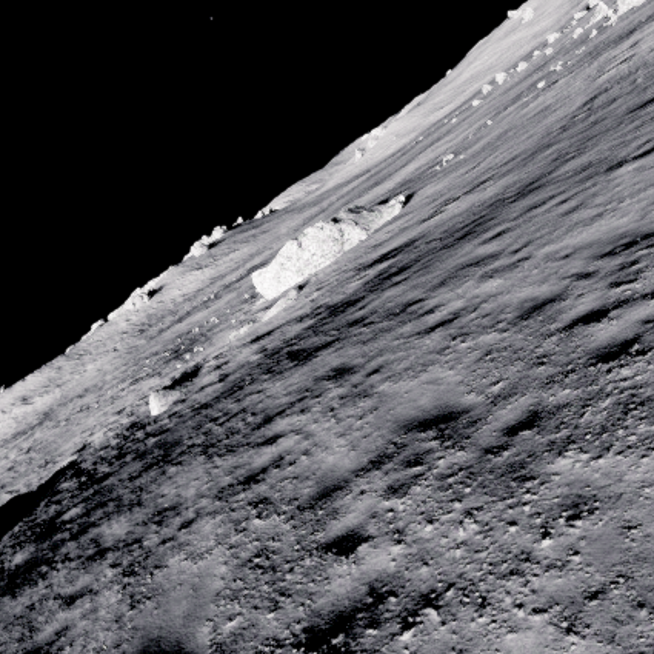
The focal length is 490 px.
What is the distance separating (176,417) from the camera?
16.6 m

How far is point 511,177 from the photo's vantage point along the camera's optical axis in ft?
54.5

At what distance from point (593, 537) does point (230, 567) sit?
4.52m

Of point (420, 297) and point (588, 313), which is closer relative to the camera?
point (588, 313)

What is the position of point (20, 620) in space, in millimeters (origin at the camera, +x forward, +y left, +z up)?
(9025, 5437, -5190)

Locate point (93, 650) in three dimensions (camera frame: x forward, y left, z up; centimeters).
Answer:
(668, 307, -422)

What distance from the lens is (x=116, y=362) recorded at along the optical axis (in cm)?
5919

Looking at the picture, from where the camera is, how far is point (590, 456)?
172 inches

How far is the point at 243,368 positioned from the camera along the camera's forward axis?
16.8m

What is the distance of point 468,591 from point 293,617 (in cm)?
191

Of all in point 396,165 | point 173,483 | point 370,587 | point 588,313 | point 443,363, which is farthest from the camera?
point 396,165

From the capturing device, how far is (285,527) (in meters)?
6.52

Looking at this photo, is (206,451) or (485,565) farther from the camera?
(206,451)

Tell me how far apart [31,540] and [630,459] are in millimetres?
14950

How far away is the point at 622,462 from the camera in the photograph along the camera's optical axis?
4089mm

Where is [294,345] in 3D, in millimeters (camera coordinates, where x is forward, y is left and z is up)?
(15188, 995, -530)

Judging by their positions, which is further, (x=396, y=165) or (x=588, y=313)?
(x=396, y=165)

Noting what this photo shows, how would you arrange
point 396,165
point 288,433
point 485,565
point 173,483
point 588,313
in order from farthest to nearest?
point 396,165 > point 173,483 > point 288,433 > point 588,313 > point 485,565

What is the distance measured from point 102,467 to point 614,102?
21.0m

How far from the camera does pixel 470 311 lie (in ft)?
29.4

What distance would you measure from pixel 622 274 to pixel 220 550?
22.1 feet

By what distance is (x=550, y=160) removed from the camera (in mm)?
15088

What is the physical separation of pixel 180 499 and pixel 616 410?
7785 millimetres
